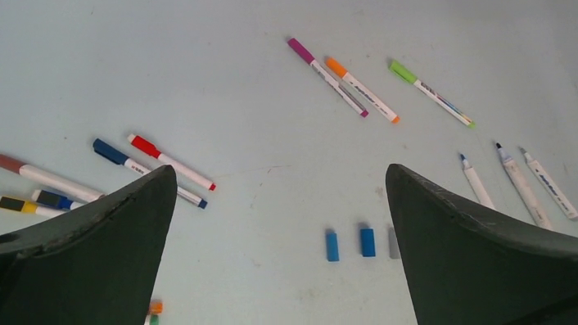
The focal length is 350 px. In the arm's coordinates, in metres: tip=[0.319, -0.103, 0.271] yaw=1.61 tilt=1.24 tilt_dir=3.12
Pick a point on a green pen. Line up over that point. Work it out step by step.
Green pen: pixel (396, 67)
Going straight down, the gripper lands at: (248, 225)
Gap right in the picture ≈ 0.196 m
Gap up in the picture ≈ 0.210 m
Picture right, in the arm's axes = (cos(yaw), sin(yaw)) = (cos(1.61), sin(1.61)) = (-0.039, 0.999)
Picture up, in the arm's axes = (-sin(yaw), cos(yaw)) = (-0.999, -0.039)
Move = gap right * picture right + gap up * picture up = 0.196 * (-0.039, 0.999) + 0.210 * (-0.999, -0.039) = (-0.217, 0.188) m
New position = tip + move = (0.319, -0.103) + (-0.217, 0.188) = (0.102, 0.085) m
Length of the move = sqrt((-0.217)^2 + 0.188^2) = 0.287 m
Lined up to begin with (within 0.02 m)? 0.287 >= 0.02, so no
